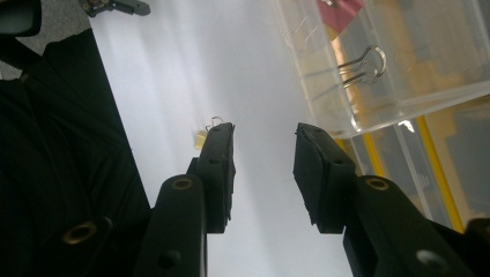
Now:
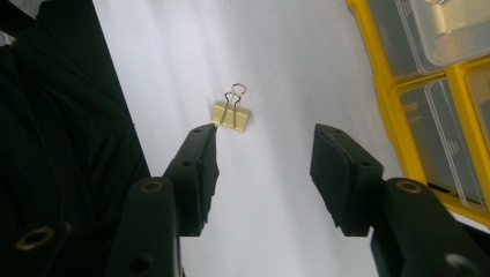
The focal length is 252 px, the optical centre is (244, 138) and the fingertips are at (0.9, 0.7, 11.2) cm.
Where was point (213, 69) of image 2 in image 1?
[196, 105]
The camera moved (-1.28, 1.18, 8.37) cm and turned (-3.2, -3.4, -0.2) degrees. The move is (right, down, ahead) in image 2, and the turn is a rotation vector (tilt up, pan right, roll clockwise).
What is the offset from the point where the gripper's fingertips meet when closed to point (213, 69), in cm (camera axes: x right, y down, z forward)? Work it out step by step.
Same point in image 1: (196, 105)
Lens distortion: small
With the camera's turn undone = (196, 105) rotated by (3.2, 3.4, 0.2) degrees = (211, 91)
Parallax in y = 91 − 69 = 22 px
Pixels from centre = 91 − 138 = -47 px
Depth = (focal length × move down − pixels from centre × move ahead) / parallax = (252 × 1.18 − (-47) × 8.37) / 22 = (297.36 − (-393.39)) / 22 = 690.75 / 22 = 31.4 cm
Right of the camera = (x − centre x) × depth / focal length = (213 − 244) × 31.4 / 252 = -3.9 cm
Down from the camera = (y − centre y) × depth / focal length = (69 − 138) × 31.4 / 252 = -8.6 cm
From the fingertips = (right, down, depth) − fingertips = (-3.9, -8.6, 31.4) − (0.9, 0.7, 11.2) = (-4.8, -9.3, 20.2) cm
Between the fingers? no
